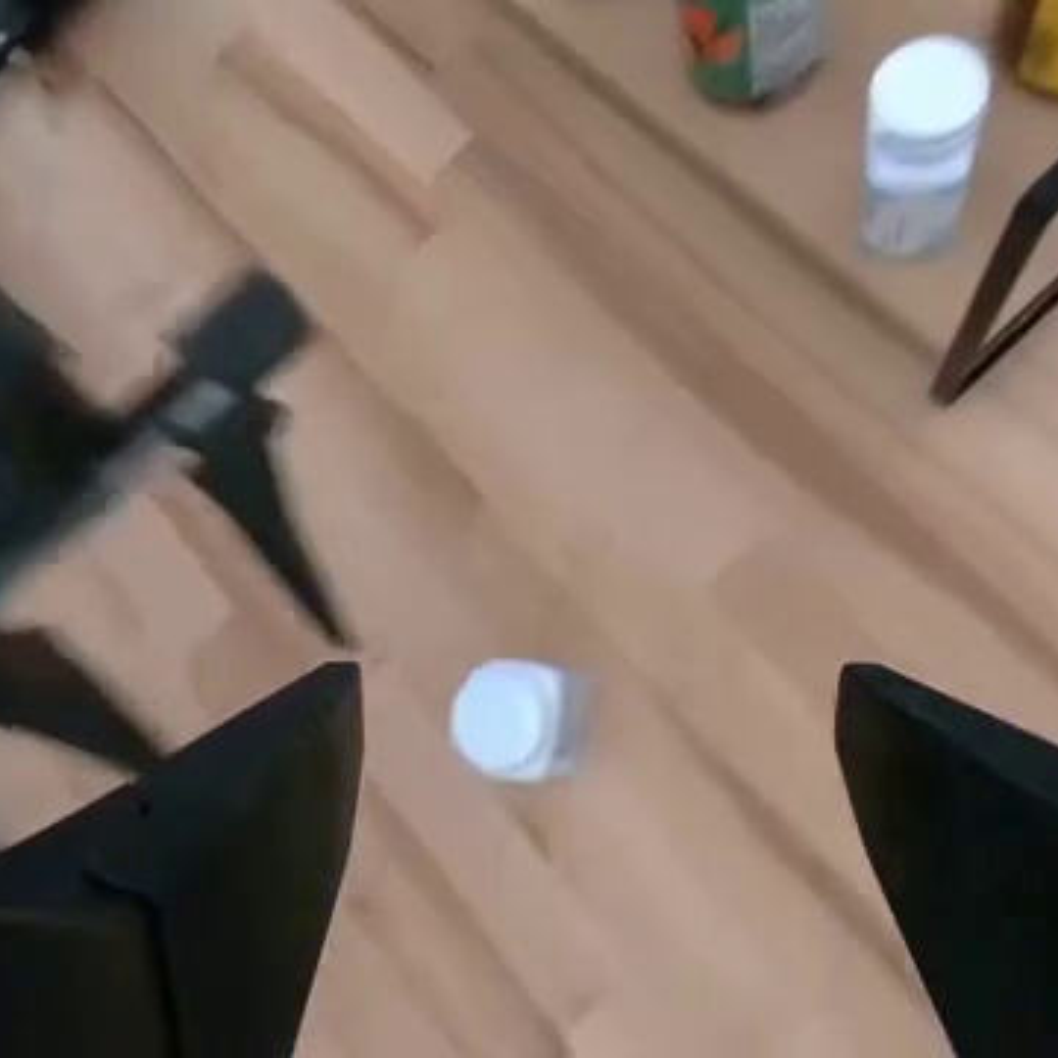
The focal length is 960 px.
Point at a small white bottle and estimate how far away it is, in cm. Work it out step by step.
Location: (930, 86)
Edge pixels: (869, 140), (974, 153)
Apparent span = sqrt((974 - 869)^2 + (153 - 140)^2) = 106 px
True span: about 3.7 cm
Depth = focal length * true span / apparent span = 960 * 3.7 / 106 = 33.5 cm
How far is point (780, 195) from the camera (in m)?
0.430
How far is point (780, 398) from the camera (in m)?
0.458
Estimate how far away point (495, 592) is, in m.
0.479
